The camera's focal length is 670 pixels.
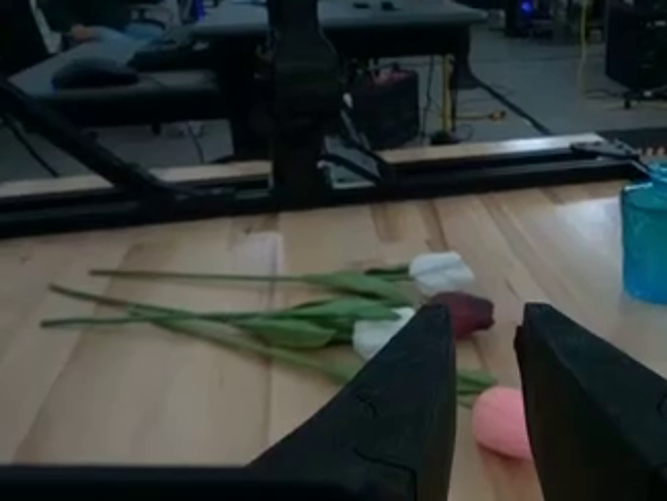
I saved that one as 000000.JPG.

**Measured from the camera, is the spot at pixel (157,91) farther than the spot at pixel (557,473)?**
yes

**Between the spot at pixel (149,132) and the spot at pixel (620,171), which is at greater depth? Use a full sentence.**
Looking at the spot at pixel (149,132) and the spot at pixel (620,171), the one further back is the spot at pixel (149,132).

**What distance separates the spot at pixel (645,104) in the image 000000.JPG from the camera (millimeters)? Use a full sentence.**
From the lens, the spot at pixel (645,104) in the image 000000.JPG is about 3921mm away.

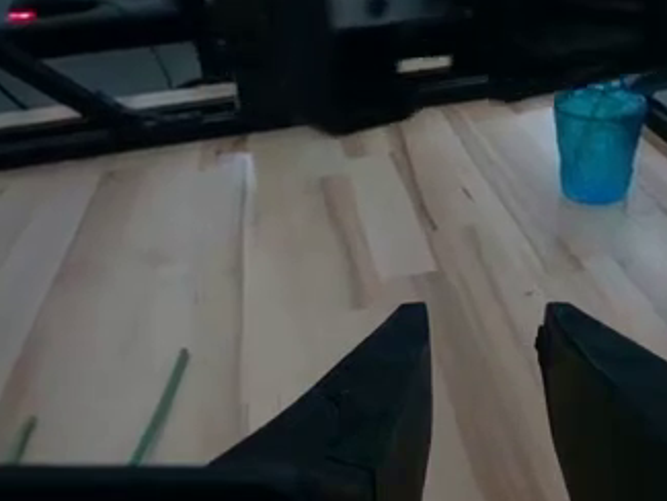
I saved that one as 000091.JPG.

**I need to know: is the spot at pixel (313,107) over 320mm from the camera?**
no

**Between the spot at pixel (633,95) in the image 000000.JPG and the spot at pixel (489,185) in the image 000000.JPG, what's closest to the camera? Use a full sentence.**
From the camera's viewpoint, the closer of the spot at pixel (633,95) in the image 000000.JPG and the spot at pixel (489,185) in the image 000000.JPG is the spot at pixel (489,185) in the image 000000.JPG.

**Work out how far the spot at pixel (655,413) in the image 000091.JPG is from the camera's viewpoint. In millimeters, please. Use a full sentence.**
The spot at pixel (655,413) in the image 000091.JPG appears at a camera distance of 64mm.

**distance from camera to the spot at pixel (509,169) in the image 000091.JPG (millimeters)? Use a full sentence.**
The z-distance from the camera to the spot at pixel (509,169) in the image 000091.JPG is 562mm.

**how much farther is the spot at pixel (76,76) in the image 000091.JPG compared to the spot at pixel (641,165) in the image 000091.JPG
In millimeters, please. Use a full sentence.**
Subtracting the depth of the spot at pixel (641,165) in the image 000091.JPG from that of the spot at pixel (76,76) in the image 000091.JPG gives 492mm.

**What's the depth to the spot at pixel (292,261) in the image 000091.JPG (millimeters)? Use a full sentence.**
The range from the camera to the spot at pixel (292,261) in the image 000091.JPG is 492mm.

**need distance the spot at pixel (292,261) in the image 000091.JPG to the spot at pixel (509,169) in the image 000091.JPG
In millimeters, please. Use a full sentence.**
From the spot at pixel (292,261) in the image 000091.JPG to the spot at pixel (509,169) in the image 000091.JPG it is 209mm.

